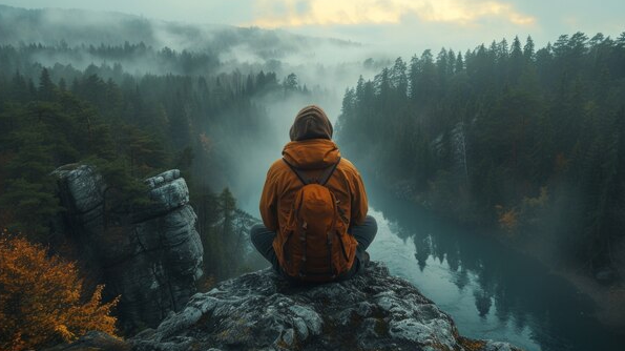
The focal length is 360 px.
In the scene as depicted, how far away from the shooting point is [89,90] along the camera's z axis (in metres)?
63.7

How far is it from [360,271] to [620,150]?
41.7m

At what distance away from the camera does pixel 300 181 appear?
4.81 meters

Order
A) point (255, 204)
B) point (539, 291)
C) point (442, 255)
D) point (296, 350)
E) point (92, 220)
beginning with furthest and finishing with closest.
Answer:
point (255, 204), point (442, 255), point (539, 291), point (92, 220), point (296, 350)

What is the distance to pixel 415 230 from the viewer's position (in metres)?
58.5

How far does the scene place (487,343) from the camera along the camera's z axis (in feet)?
14.6

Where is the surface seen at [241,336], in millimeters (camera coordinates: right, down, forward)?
(-907, 2050, 4587)

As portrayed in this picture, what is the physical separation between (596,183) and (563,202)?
491cm

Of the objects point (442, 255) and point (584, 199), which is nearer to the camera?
point (584, 199)

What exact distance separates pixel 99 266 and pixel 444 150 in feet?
207

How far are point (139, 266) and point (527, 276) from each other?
40.8 metres

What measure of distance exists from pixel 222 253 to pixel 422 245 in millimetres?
28041

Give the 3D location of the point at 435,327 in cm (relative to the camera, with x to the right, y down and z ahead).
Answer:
(161, 199, 470)

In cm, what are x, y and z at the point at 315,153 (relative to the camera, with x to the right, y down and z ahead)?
(4, -29, 484)

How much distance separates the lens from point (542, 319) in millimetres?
32801

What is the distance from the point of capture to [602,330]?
30854 millimetres

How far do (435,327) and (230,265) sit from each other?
140 feet

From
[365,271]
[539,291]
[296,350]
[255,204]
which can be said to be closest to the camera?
[296,350]

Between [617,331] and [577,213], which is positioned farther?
[577,213]

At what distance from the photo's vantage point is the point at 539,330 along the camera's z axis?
31.2 m

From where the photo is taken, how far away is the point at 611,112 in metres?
41.6

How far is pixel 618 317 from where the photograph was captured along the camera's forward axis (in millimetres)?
30854

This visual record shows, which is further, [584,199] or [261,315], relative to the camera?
[584,199]
